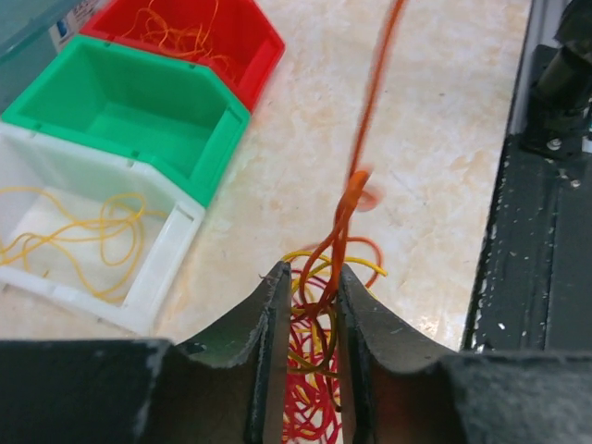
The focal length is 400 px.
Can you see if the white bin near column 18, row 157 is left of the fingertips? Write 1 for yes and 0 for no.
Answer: 1
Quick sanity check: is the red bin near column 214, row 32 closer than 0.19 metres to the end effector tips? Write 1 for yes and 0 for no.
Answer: 0
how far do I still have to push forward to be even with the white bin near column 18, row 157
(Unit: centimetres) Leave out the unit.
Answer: 18.5
